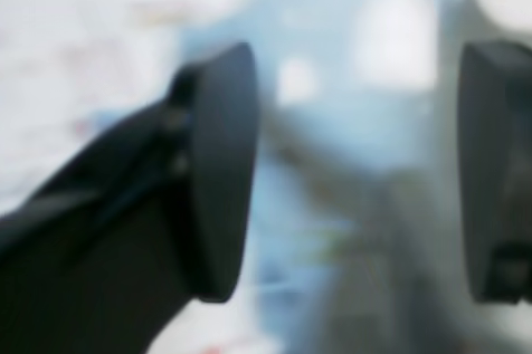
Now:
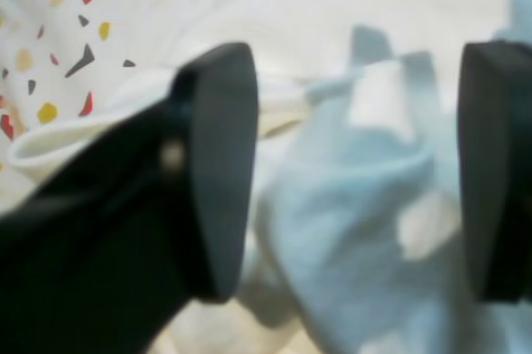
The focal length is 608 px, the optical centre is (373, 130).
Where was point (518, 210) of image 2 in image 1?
on the gripper
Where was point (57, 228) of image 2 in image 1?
on the gripper
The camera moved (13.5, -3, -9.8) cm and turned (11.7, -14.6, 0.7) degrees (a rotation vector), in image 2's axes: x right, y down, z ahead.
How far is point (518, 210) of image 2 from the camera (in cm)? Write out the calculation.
In image 1: it moves with the camera, so can't triangulate
Estimated depth ≈ 8.5 cm
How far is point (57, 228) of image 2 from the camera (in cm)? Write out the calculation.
In image 1: it moves with the camera, so can't triangulate
Estimated depth ≈ 6.8 cm
